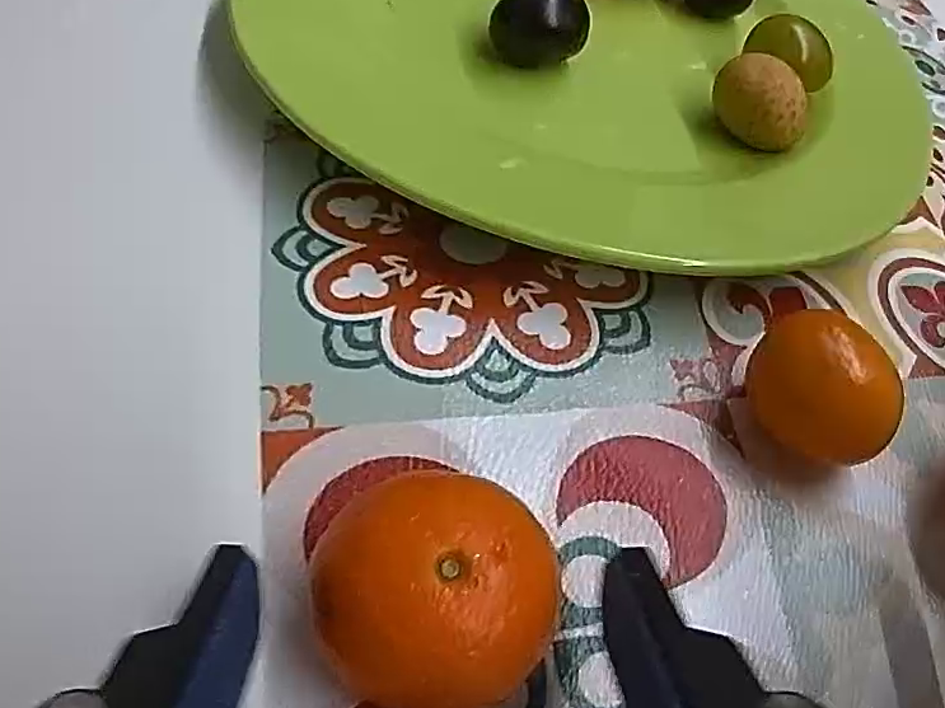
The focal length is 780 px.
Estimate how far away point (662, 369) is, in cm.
16.4
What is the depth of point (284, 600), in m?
0.133
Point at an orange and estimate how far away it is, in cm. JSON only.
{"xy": [434, 610], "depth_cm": 10.3}
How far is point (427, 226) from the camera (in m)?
0.180
